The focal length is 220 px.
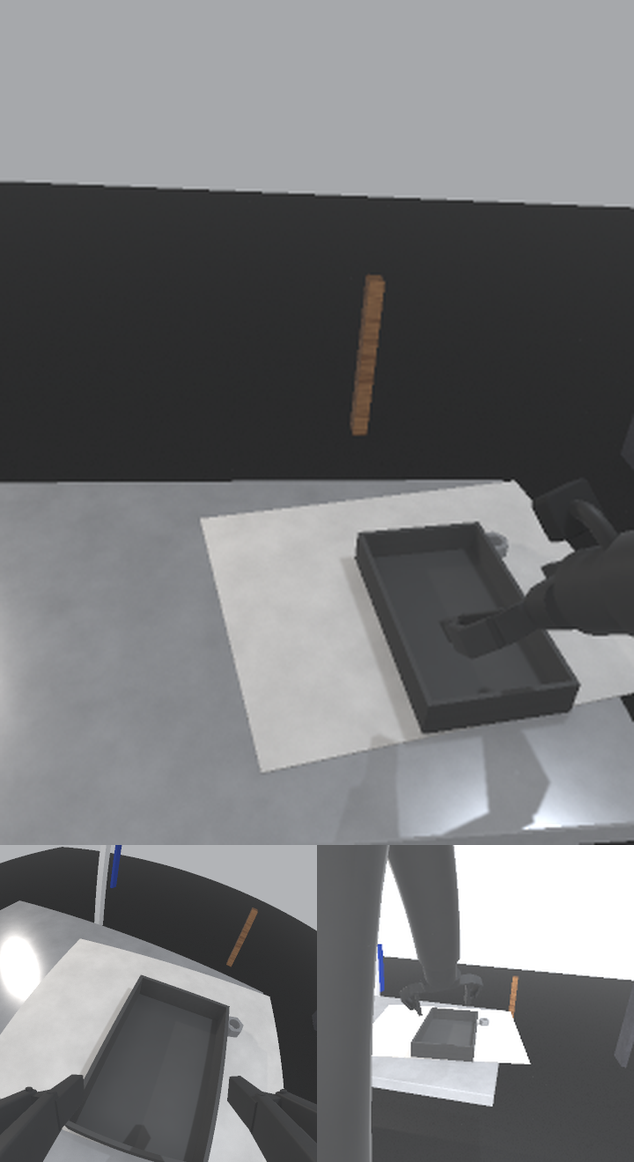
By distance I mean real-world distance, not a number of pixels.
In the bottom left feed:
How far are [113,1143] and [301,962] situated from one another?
275.6 centimetres

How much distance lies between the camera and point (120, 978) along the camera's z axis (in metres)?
0.41

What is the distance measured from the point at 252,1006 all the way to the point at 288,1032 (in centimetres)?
118.9

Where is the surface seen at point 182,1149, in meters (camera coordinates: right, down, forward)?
(0.030, 0.176, 0.226)

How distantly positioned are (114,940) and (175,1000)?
8.95 inches

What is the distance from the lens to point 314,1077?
3.721ft

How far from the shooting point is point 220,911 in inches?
103.16

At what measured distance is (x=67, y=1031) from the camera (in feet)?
1.01

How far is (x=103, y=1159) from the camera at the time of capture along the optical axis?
0.669 feet

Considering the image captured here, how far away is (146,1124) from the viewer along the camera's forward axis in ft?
0.79

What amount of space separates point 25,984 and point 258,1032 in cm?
44.1

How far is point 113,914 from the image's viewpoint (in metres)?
1.97

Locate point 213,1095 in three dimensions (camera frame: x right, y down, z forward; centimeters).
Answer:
(6.9, 11.5, 25.3)

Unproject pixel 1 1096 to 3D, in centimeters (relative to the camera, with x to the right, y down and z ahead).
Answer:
(-20.3, 12.0, 21.7)

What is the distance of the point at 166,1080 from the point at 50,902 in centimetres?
233.5

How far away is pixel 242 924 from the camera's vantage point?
248.7 centimetres

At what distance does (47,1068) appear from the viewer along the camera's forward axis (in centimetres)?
26.3
